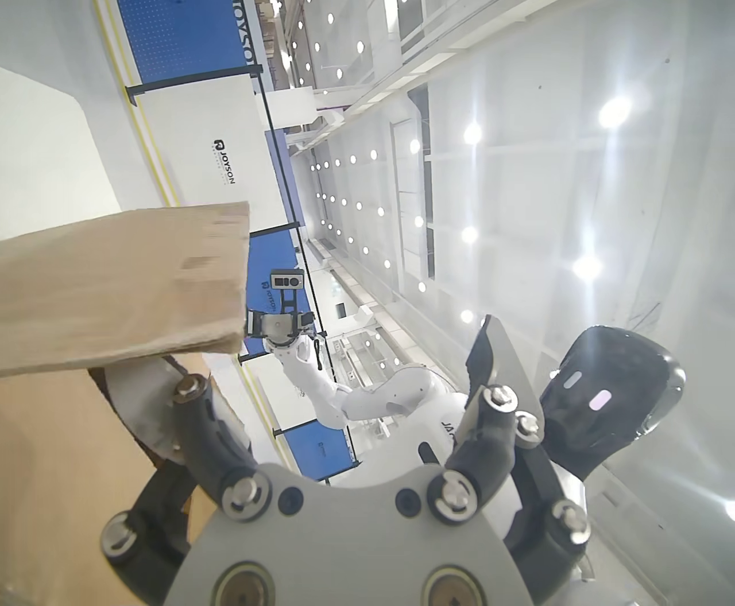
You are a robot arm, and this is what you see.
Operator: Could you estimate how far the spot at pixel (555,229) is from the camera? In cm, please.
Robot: I'd say 378.3 cm.
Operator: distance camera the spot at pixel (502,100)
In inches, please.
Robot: Approximately 151.8 in.
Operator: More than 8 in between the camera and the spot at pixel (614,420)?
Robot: Yep
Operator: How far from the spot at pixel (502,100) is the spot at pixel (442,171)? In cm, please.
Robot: I get 140.1 cm.
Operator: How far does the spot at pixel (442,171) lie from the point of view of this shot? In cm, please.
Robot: Close to 505.6 cm.
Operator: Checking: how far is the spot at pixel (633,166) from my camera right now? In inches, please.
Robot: Maybe 112.9 in.
